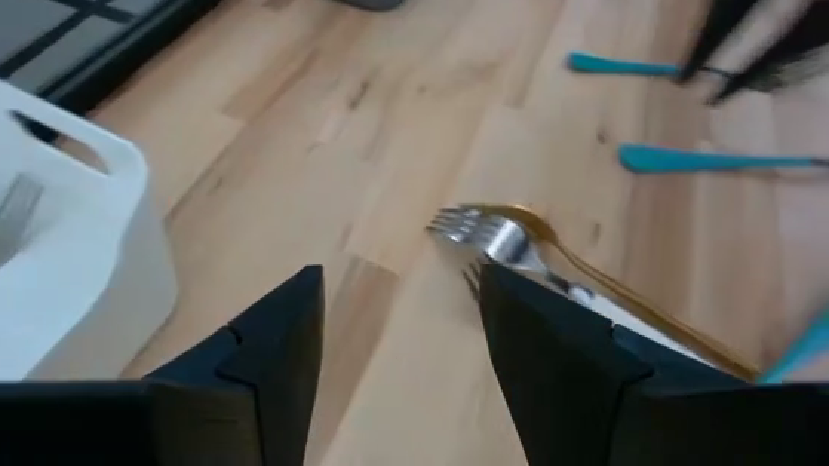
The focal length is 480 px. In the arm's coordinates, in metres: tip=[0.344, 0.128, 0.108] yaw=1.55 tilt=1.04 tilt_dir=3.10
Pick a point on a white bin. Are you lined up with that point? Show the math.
White bin: pixel (73, 322)
Spot straight below the gripper: (373, 426)
Gap right in the image ≈ -0.103 m
Gap up in the image ≈ 0.016 m
Image right, in the arm's axes = (cos(yaw), sin(yaw)) = (cos(1.55), sin(1.55)) = (0.021, 1.000)
Image up, in the arm's axes = (-sin(yaw), cos(yaw)) = (-1.000, 0.021)
Move = gap right × image right + gap up × image up = -0.103 × (0.021, 1.000) + 0.016 × (-1.000, 0.021) = (-0.018, -0.103) m
Target = tip + move = (0.344, 0.128) + (-0.018, -0.103) = (0.326, 0.025) m
Length of the move = √((-0.018)² + (-0.103)²) = 0.105 m
Lined up (within 0.02 m)? 0.105 ≥ 0.02, so no
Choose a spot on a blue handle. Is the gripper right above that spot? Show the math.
Blue handle: pixel (645, 159)
Spot straight below the gripper: (373, 426)
Gap right in the image ≈ 0.167 m
Gap up in the image ≈ 0.151 m
Image right, in the arm's axes = (cos(yaw), sin(yaw)) = (cos(1.55), sin(1.55)) = (0.021, 1.000)
Image up, in the arm's axes = (-sin(yaw), cos(yaw)) = (-1.000, 0.021)
Move = gap right × image right + gap up × image up = 0.167 × (0.021, 1.000) + 0.151 × (-1.000, 0.021) = (-0.147, 0.170) m
Target = tip + move = (0.344, 0.128) + (-0.147, 0.170) = (0.197, 0.298) m
Length of the move = √((-0.147)² + 0.170²) = 0.225 m
Lined up (within 0.02 m)? 0.225 ≥ 0.02, so no
